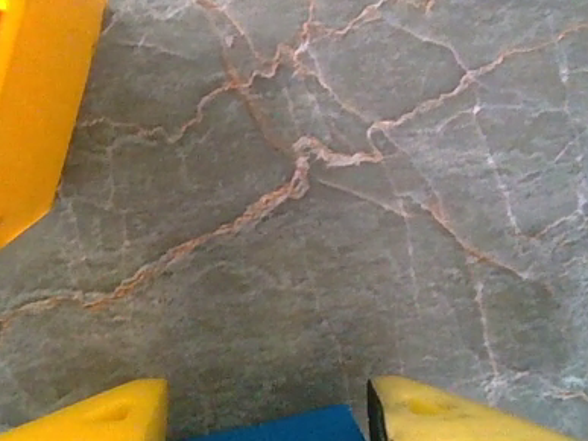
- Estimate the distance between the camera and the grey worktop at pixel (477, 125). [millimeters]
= 99
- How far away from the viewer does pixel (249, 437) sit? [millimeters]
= 91
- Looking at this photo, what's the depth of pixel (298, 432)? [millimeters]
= 91
